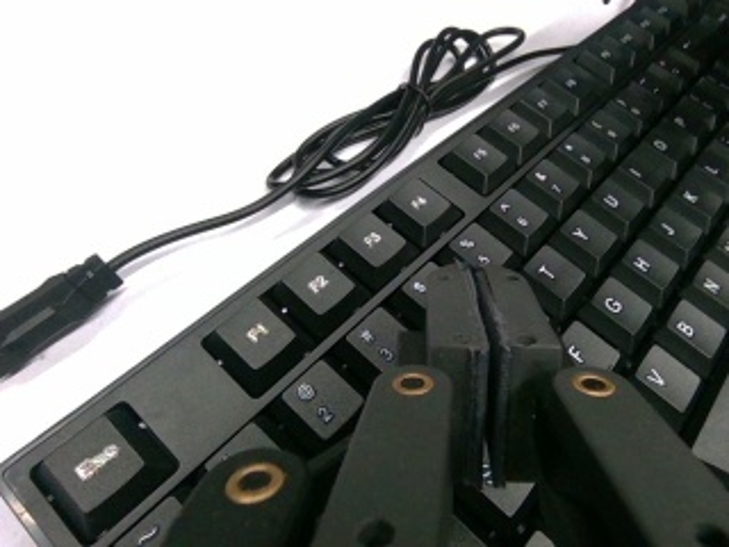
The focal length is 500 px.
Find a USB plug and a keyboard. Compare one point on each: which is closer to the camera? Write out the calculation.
USB plug: pixel (10, 336), depth ≈ 11.6 cm
Keyboard: pixel (670, 190), depth ≈ 16.7 cm
Depths: 11.6 < 16.7
Closer: USB plug
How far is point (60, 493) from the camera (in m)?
0.092
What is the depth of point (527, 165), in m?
0.160
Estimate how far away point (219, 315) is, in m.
0.116
